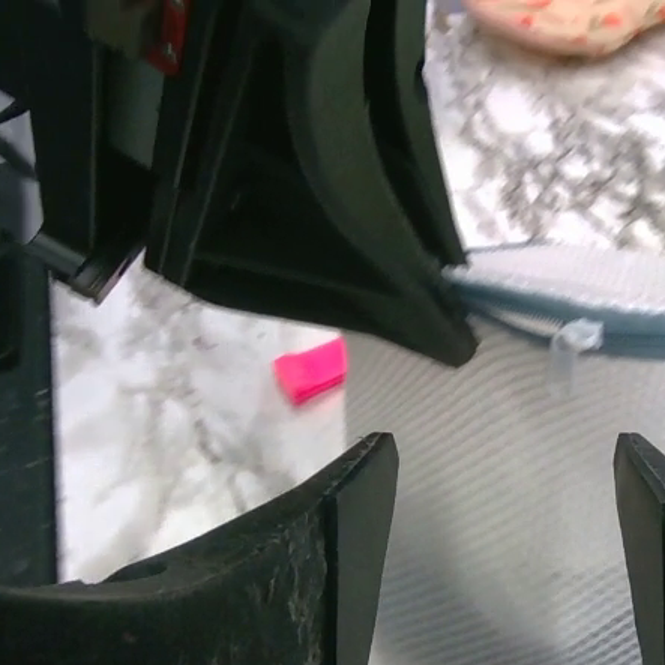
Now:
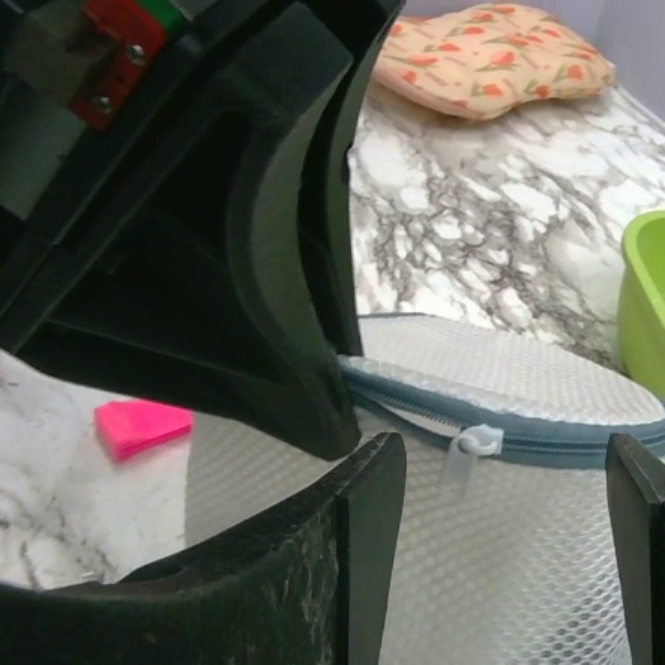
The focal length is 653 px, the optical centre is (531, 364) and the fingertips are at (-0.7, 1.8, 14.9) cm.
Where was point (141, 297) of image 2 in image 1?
[268, 230]
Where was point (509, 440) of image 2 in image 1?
[609, 335]
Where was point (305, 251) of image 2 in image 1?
[391, 169]
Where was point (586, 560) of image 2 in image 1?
out of view
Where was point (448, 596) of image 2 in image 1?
[568, 493]
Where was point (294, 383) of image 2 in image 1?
[403, 294]
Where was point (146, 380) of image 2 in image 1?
[289, 305]
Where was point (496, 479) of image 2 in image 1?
[600, 375]
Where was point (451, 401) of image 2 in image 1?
[548, 299]
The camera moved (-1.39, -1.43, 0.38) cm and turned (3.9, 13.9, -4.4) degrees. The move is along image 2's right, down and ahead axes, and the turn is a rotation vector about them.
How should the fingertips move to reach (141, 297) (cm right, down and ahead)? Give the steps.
Same point in image 1: (268, 230)
Lens distortion: small
Without the rotation = (268, 230) rotated by (-3.9, -13.9, 4.4) degrees = (77, 232)
Disparity in y = 232 - 297 = -65 px
Pixels from centre = 232 - 364 = -132 px
Depth = (focal length × move down - pixels from centre × move ahead) / disparity = (653 × (-1.43) - (-132) × 0.38) / (-65) = (-933.79 - (-50.16)) / (-65) = -883.63 / (-65) = 13.6 cm
Right of the camera = (x - centre x) × depth / focal length = (141 - 531) × 13.6 / 653 = -8.1 cm
Down from the camera = (y - centre y) × depth / focal length = (297 - 364) × 13.6 / 653 = -1.4 cm
From the fingertips = (right, down, depth) - fingertips = (-8.1, -1.4, 13.6) - (-0.7, 1.8, 14.9) = (-7.4, -3.2, -1.3) cm
Would the fingertips close on that exact spot? no
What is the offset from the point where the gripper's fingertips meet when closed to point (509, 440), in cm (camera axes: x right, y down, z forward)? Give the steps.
Same point in image 1: (609, 335)
Lens distortion: small
Without the rotation = (609, 335) rotated by (-3.9, -13.9, 4.4) degrees = (450, 380)
Disparity in y = 380 - 440 = -60 px
Pixels from centre = 380 - 364 = 16 px
Depth = (focal length × move down - pixels from centre × move ahead) / disparity = (653 × (-1.43) - 16 × 0.38) / (-60) = (-933.79 - 6.08) / (-60) = -939.87 / (-60) = 15.7 cm
Right of the camera = (x - centre x) × depth / focal length = (509 - 531) × 15.7 / 653 = -0.5 cm
Down from the camera = (y - centre y) × depth / focal length = (440 - 364) × 15.7 / 653 = 1.8 cm
From the fingertips = (right, down, depth) - fingertips = (-0.5, 1.8, 15.7) - (-0.7, 1.8, 14.9) = (0.2, 0.0, 0.8) cm
Would the fingertips close on that exact spot? yes
